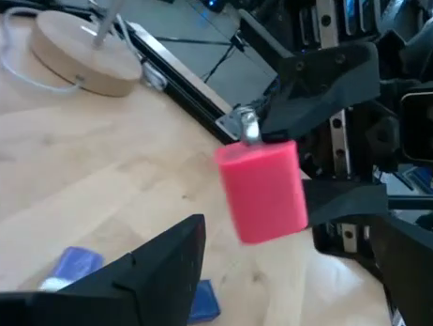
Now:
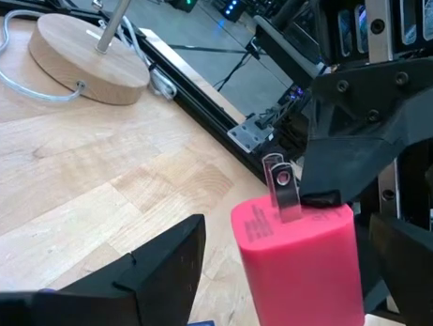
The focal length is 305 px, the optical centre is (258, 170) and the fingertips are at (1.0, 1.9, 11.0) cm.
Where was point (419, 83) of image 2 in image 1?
[353, 61]
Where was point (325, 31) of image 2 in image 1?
[289, 24]
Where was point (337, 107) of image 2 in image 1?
[296, 83]
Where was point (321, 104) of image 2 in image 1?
[285, 82]
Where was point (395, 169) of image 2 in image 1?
[344, 132]
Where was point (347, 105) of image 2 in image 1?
[303, 81]
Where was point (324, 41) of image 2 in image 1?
[288, 33]
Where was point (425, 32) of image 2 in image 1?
[362, 25]
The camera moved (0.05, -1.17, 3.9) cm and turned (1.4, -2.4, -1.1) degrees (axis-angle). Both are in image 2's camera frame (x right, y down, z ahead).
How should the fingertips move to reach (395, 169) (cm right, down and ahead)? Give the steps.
In image 1: (344, 132)
Lens distortion: too large to triangulate
Depth by eye ~ 14.8 cm
Right of the camera = (x - centre x) * depth / focal length = (395 - 258) * 14.8 / 305 = 6.6 cm
Down from the camera = (y - centre y) * depth / focal length = (169 - 170) * 14.8 / 305 = 0.0 cm
From the fingertips = (right, down, depth) - fingertips = (6.6, 0.0, 14.8) - (1.0, 1.9, 11.0) = (5.6, -1.9, 3.8) cm
Is that point where the fingertips would close? no
